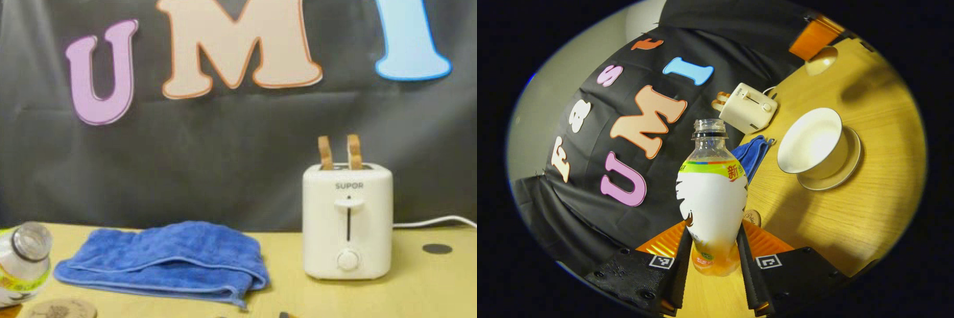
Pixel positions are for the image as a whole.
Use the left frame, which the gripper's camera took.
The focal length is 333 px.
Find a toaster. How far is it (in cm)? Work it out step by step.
Pixel: (348, 221)
Edges: (302, 207), (394, 207)
Apparent size = 394 - 302 = 92 px
Real size ≈ 12.6 cm
Distance = focal length * real size / apparent size = 333 * 12.6 / 92 = 45.6 cm
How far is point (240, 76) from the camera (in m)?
0.74
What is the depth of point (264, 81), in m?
0.73
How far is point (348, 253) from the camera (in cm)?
42.1
